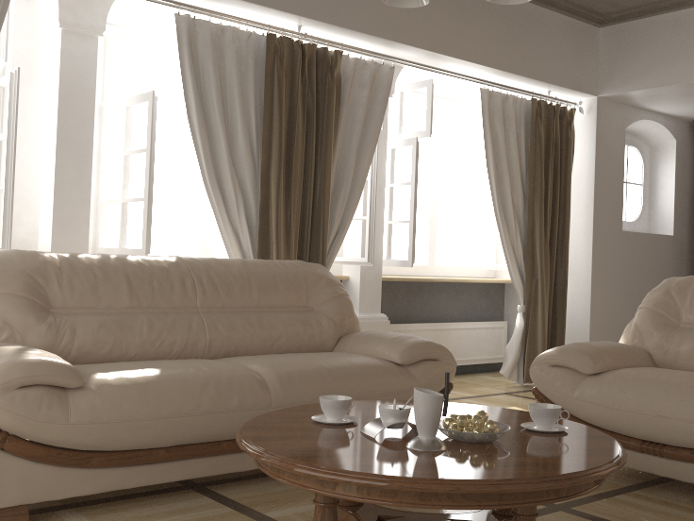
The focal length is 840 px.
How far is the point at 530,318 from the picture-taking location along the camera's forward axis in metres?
6.29

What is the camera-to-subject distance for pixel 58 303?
3405 millimetres

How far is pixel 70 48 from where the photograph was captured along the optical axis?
453cm

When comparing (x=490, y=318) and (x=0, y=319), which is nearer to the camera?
(x=0, y=319)

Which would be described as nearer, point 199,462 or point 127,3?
point 199,462

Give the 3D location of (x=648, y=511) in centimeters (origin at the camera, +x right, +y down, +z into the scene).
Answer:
(115, 95, 315)

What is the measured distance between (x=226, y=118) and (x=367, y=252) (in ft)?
4.59

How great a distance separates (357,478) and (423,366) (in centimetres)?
182

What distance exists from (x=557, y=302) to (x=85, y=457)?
14.5 feet

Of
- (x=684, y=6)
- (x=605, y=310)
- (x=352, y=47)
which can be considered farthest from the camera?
(x=605, y=310)

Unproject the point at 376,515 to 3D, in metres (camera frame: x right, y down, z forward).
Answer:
(0.10, 0.83, 2.73)

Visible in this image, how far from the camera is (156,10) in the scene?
4.84m

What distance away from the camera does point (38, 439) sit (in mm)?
2751

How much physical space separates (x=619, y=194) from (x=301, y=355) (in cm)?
408

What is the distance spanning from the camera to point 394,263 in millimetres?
6029

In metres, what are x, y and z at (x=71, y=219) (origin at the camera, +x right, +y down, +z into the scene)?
(-1.48, -0.22, 4.56)

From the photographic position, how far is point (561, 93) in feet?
21.5

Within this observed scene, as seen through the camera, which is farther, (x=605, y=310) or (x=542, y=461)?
(x=605, y=310)

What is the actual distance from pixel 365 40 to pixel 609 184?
8.62 feet

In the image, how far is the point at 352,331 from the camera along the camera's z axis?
425 cm

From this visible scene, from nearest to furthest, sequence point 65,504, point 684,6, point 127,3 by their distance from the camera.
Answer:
point 65,504, point 127,3, point 684,6

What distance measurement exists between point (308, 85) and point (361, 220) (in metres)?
1.17

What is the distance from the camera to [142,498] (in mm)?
3144
